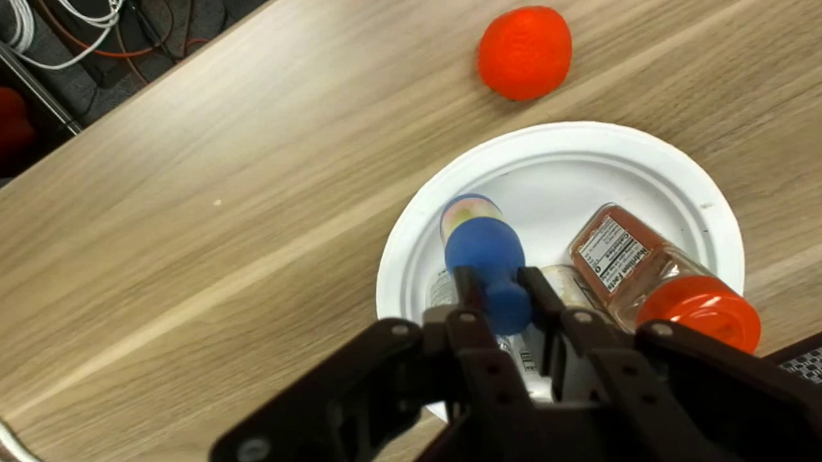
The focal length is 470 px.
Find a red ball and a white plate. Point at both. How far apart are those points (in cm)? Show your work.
Red ball: pixel (523, 61), depth ~ 21.8 cm
White plate: pixel (557, 169), depth ~ 27.0 cm
Gap across the image ~ 5.3 cm
Depth gap = 27.0 - 21.8 = 5.2 cm
Total distance = sqrt(gap across the image**2 + depth gap**2) = sqrt(5.3**2 + 5.2**2) = 7.4 cm
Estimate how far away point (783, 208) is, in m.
0.282
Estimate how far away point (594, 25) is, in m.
0.250
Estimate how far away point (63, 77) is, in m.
1.312
